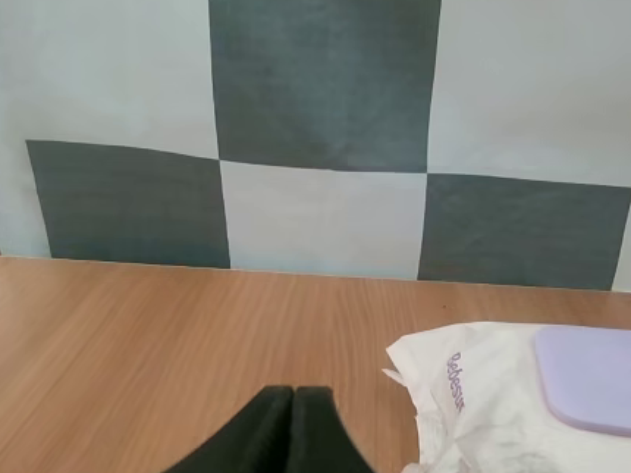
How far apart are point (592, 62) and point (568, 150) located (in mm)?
66

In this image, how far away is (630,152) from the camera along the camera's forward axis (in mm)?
392

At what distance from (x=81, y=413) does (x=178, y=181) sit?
0.619 feet

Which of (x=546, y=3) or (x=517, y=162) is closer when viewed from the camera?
(x=546, y=3)

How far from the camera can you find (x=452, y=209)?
431 mm

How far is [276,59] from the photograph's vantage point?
1.301 ft

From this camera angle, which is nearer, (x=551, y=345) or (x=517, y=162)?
(x=551, y=345)

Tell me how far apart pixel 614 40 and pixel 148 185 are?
34.3cm

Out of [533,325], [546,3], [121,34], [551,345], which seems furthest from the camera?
[121,34]

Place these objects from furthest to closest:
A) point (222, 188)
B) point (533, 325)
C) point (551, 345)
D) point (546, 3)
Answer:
1. point (222, 188)
2. point (546, 3)
3. point (533, 325)
4. point (551, 345)

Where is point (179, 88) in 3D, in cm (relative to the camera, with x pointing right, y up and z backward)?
(-9.5, 10.4, -41.5)

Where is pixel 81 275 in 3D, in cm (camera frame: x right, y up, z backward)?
(-18.6, -3.2, -46.9)

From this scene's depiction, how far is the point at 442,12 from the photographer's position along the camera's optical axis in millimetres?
368

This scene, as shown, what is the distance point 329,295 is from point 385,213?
76 millimetres

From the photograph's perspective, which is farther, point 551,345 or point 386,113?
point 386,113

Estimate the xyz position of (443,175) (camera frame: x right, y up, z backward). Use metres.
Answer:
(0.096, 0.045, -0.422)

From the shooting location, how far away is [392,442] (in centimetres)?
30.1

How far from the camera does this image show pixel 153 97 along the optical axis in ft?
1.38

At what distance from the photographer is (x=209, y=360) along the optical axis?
1.210 ft

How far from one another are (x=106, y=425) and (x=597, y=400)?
9.92 inches

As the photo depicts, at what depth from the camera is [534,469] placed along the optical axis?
0.665 feet

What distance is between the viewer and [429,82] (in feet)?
1.29

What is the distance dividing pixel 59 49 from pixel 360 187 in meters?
0.23
